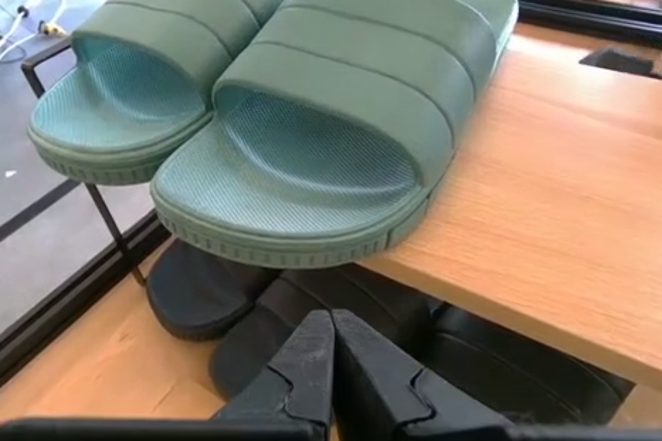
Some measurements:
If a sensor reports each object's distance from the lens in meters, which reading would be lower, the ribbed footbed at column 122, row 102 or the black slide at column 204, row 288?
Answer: the ribbed footbed
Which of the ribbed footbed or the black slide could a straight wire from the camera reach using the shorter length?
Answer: the ribbed footbed
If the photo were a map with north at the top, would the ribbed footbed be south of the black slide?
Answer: no
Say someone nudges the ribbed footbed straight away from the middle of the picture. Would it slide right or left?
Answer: left
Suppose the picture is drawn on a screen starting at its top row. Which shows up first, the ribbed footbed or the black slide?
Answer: the ribbed footbed
